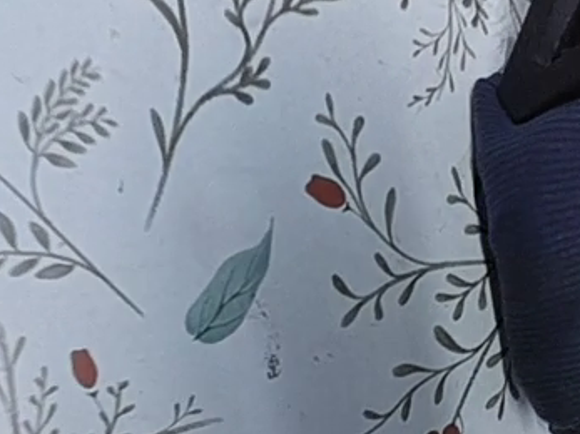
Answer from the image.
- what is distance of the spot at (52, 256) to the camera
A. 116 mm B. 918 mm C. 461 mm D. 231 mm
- A.
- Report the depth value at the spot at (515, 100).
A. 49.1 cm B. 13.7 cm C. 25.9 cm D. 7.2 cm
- B.
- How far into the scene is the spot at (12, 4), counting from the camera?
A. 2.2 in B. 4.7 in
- B.
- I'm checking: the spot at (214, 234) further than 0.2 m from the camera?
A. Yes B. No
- B.
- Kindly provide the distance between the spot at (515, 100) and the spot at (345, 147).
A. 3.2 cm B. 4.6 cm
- B.
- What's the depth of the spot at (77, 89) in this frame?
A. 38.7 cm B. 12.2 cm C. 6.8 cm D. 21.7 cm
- B.
